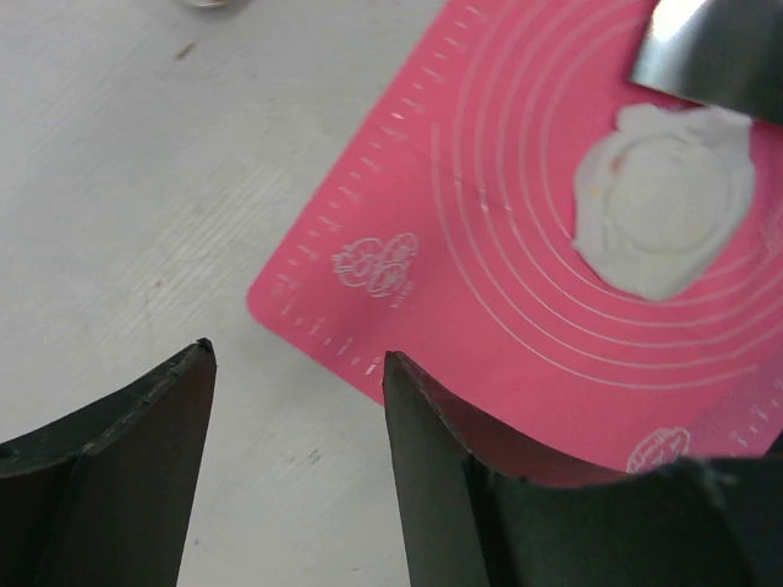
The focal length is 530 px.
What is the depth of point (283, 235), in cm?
28.8
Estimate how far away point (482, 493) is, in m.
0.062
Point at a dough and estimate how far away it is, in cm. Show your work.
Position in the image: (668, 174)
Endpoints: (658, 300), (668, 111)
Size in pixels = √((668 − 658)² + (300 − 111)²) = 189 px
Real size ≈ 10.2 cm
Depth = focal length × real size ÷ size in pixels = 530 × 10.2 ÷ 189 = 28.6 cm
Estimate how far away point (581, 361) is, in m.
0.298
